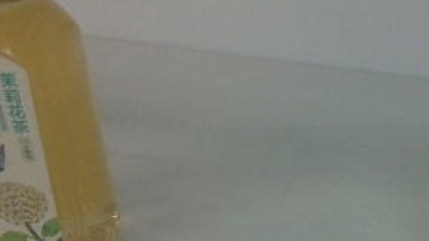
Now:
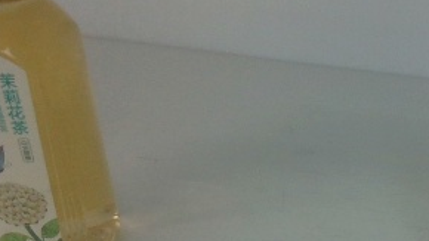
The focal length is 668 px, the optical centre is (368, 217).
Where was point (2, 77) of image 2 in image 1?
[2, 76]
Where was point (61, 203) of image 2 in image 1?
[61, 202]
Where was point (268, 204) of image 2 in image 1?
[268, 203]
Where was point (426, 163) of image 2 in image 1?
[425, 162]
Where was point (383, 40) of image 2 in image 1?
[383, 40]
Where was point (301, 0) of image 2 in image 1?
[300, 0]
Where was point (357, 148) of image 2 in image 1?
[356, 147]
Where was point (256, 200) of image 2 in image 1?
[256, 199]
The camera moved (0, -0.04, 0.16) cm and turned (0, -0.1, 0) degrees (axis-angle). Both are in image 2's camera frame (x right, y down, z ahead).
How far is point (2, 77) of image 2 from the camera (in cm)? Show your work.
Same point in image 1: (2, 76)
Lens distortion: small
Corrected for the turn = (2, 76) rotated by (0, 0.1, 0) degrees = (4, 76)
Shift in x = 4 − 2 = 2 px, too small to triangulate
Depth ≈ 28.5 cm
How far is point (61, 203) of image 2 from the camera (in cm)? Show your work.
Same point in image 1: (61, 202)
Lens distortion: small
Corrected for the turn = (61, 202) rotated by (0, 0.1, 0) degrees = (62, 202)
Shift in x = 62 − 61 = 1 px, too small to triangulate
Depth ≈ 33.6 cm
